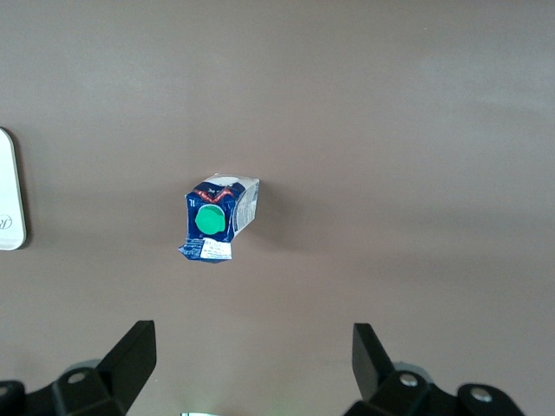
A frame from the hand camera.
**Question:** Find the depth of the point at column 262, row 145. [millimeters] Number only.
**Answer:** 545

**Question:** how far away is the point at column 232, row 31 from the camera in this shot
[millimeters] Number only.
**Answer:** 507

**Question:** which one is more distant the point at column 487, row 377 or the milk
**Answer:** point at column 487, row 377

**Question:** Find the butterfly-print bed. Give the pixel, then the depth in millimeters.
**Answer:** Can't see any butterfly-print bed

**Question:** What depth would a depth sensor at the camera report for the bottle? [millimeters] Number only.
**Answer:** Can't see any bottle

